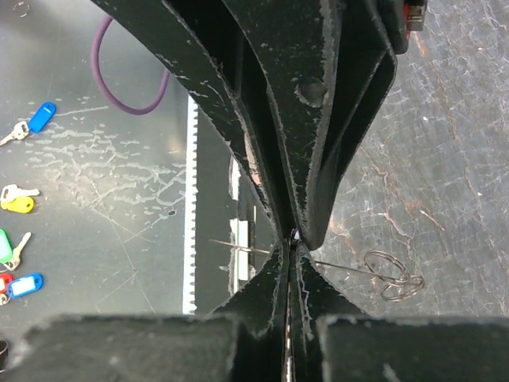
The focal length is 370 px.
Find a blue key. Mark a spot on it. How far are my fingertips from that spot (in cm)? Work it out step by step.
Where the fingertips would meet: pixel (290, 248), depth ~ 15.0 cm
Blue key: pixel (30, 283), depth ~ 46.5 cm
Forward = object depth - fingertip depth = 46.5 - 15.0 = 31.5 cm
Right of the fingertips ~ -33.3 cm
Down from the fingertips ~ 8.0 cm
Total distance = sqrt(forward**2 + right**2 + down**2) = sqrt(31.5**2 + (-33.3)**2 + 8.0**2) = 46.5 cm
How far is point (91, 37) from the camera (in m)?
0.516
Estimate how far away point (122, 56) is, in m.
0.503
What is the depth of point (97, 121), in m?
0.493
